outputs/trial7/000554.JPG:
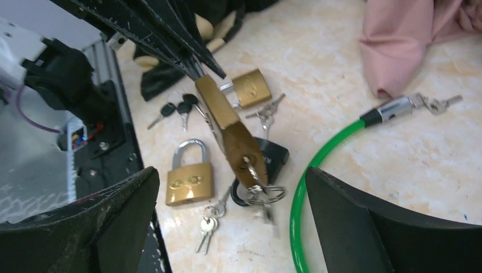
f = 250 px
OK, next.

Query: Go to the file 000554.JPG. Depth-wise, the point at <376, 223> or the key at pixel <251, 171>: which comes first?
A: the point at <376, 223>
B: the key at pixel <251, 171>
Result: A
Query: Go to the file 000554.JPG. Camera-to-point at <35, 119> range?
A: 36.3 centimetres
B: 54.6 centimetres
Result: B
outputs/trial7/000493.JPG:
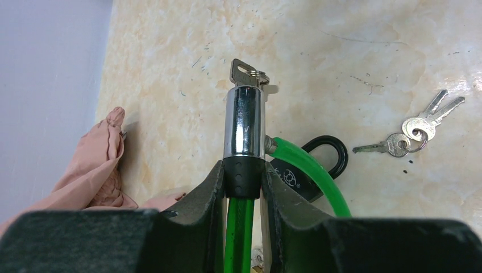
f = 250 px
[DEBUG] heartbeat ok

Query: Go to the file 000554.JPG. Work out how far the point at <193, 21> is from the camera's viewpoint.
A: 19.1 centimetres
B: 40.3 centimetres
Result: A
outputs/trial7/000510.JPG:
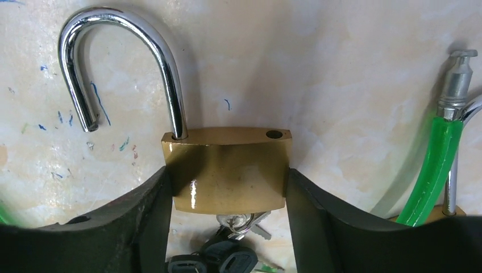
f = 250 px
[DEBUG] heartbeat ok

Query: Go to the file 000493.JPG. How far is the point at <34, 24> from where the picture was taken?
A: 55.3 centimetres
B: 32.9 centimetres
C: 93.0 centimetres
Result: A
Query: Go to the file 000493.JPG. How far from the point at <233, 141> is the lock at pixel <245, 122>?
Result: 1.1 centimetres
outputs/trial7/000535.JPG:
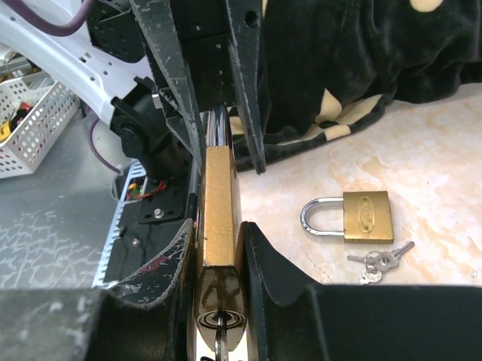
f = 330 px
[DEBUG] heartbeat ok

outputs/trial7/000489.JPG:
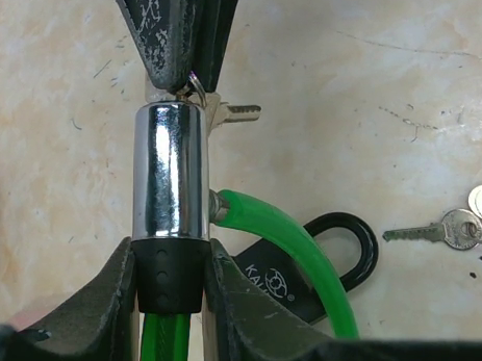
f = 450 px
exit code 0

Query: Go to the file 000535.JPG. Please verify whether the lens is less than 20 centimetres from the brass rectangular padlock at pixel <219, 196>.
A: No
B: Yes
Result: B
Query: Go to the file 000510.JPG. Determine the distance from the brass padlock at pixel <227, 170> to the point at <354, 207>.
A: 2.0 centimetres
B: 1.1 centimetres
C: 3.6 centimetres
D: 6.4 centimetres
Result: D
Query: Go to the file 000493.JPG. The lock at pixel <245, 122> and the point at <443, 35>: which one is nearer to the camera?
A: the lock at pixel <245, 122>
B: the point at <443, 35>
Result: A
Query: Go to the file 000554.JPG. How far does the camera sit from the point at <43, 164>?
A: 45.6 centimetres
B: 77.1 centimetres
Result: A
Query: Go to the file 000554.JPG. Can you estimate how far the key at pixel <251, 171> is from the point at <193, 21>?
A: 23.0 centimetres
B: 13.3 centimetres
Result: B
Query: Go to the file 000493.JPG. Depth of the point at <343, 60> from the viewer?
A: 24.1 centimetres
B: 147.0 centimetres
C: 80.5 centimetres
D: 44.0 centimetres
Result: A
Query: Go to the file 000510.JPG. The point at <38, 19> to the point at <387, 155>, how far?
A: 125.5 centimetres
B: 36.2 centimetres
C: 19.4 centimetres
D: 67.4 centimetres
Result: C
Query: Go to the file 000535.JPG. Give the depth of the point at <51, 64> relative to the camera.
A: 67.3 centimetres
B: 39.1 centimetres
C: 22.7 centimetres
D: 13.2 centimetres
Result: B
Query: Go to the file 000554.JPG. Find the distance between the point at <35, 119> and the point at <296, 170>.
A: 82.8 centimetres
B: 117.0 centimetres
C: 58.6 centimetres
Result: C
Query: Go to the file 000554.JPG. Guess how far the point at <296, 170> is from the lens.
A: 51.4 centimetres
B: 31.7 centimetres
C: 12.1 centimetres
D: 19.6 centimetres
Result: B
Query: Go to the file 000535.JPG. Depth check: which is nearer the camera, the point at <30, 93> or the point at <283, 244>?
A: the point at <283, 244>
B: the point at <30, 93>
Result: A
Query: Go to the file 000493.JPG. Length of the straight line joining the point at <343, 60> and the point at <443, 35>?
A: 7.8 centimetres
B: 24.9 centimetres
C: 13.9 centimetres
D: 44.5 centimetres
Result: A
